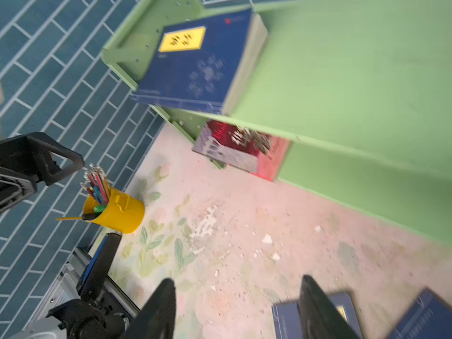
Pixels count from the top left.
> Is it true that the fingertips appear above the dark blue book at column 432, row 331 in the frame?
Yes
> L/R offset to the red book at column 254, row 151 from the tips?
4 cm to the right
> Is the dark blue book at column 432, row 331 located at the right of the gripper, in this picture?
Yes
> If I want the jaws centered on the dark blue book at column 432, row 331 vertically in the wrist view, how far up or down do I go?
25 cm down
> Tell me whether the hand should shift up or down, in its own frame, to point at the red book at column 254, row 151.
Down
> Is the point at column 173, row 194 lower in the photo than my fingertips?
No
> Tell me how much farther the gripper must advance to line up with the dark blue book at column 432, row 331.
~12 cm
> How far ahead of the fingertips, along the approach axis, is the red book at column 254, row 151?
~32 cm
